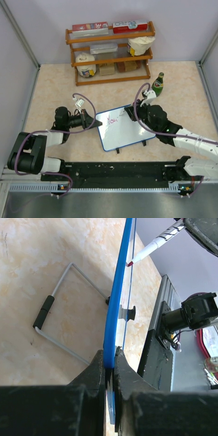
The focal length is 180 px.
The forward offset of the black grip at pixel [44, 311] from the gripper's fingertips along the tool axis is 0.09 m.
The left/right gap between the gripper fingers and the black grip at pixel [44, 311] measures 0.09 m to the left.
